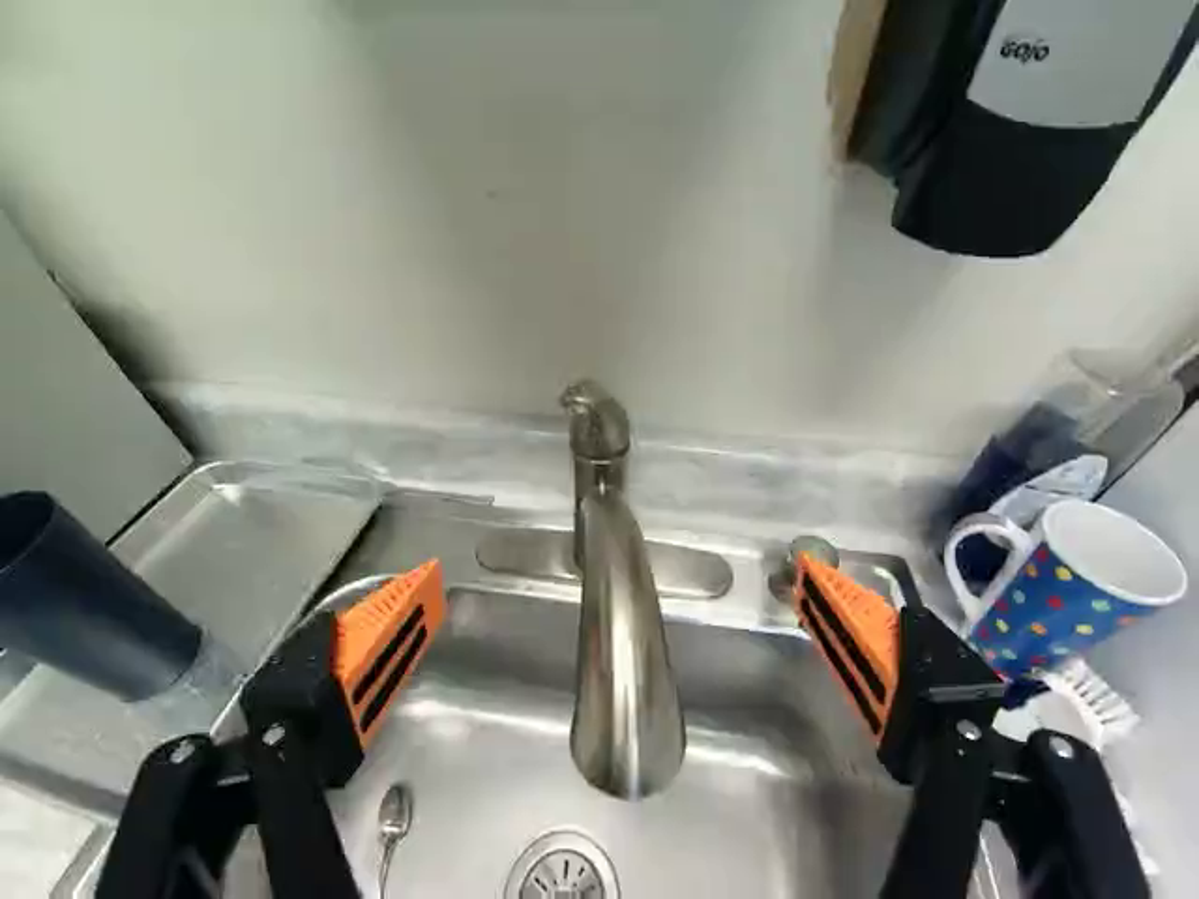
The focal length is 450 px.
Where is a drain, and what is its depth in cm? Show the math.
Location: (564, 866)
Endpoints: (516, 864), (609, 864)
Span in the image = 609 - 516 = 93 px
True span: about 9.5 cm
Distance = focal length * true span / span in the image = 450 * 9.5 / 93 = 46.0 cm
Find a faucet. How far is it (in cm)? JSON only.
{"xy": [626, 729], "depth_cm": 18.5}
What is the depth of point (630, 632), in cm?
19.7
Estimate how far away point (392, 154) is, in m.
0.33
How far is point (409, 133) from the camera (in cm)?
31.6
